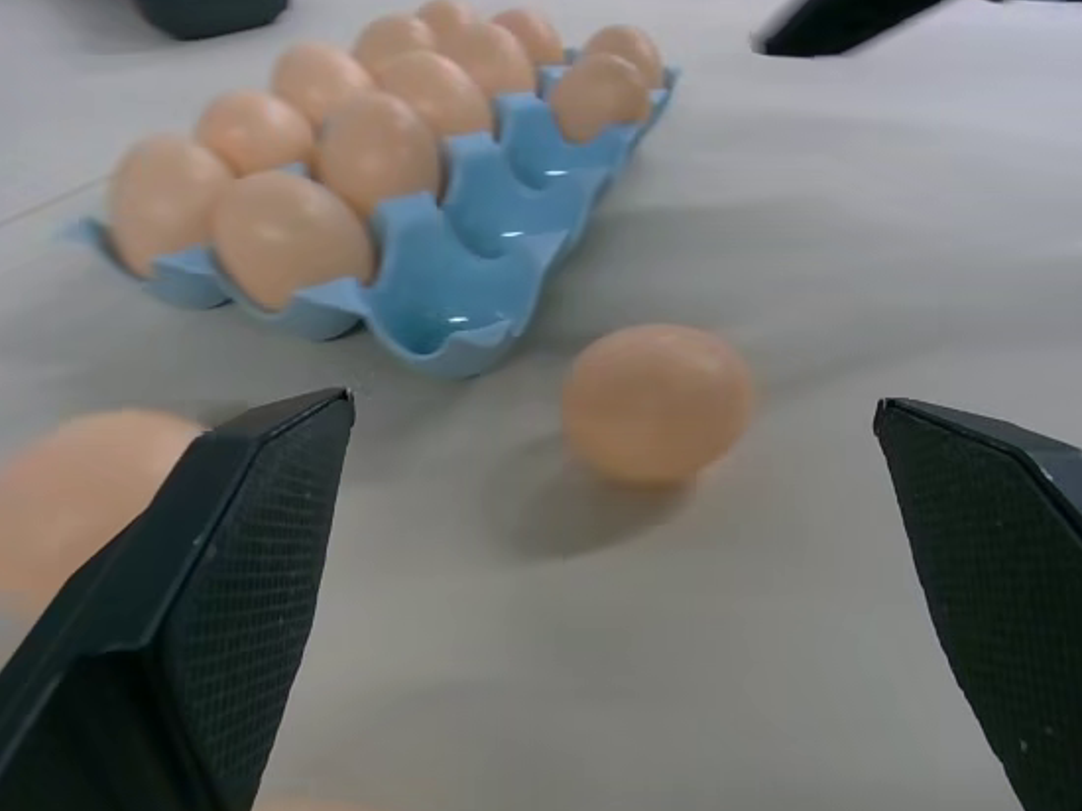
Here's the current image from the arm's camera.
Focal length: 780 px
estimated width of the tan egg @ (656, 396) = 4.7 centimetres
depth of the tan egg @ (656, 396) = 18.2 centimetres
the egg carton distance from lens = 23.5 centimetres
